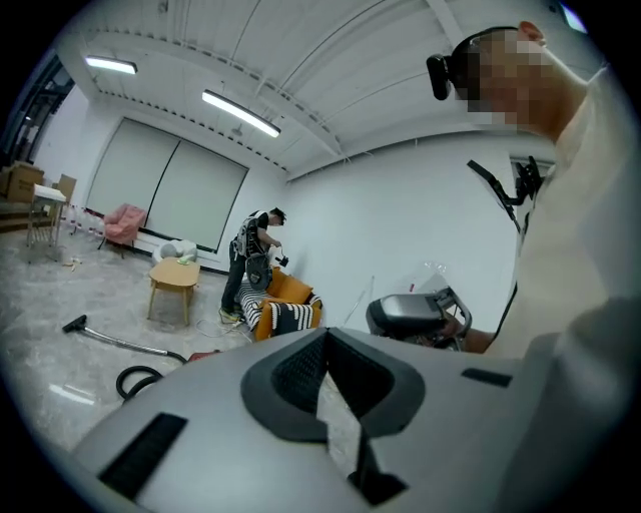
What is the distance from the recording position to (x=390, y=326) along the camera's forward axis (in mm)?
125

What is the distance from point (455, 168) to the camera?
1.033 meters

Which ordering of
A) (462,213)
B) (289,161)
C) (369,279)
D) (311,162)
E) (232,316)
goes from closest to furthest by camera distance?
(462,213) < (369,279) < (232,316) < (311,162) < (289,161)

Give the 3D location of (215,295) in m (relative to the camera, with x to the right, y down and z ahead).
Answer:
(-1.730, 0.635, 2.111)

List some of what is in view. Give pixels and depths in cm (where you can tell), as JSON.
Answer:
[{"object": "hose", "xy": [134, 380]}, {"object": "person", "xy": [238, 274], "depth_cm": 172.8}]

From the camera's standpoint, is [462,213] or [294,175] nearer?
[462,213]

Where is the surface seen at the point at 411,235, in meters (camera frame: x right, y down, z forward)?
(0.794, -0.179, 1.257)

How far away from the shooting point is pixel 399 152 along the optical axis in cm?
153.8

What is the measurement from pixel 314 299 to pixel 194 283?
132.7 cm

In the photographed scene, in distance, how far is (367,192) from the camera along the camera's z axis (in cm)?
176.0

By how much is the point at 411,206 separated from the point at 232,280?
2.149m

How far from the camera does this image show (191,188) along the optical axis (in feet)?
8.313

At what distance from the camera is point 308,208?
262.8 cm

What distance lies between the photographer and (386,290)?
51.30 inches

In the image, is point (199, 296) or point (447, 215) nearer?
point (447, 215)

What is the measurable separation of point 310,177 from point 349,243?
77.37 inches

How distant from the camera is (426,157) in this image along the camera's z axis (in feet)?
4.171

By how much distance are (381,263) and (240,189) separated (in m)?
3.352
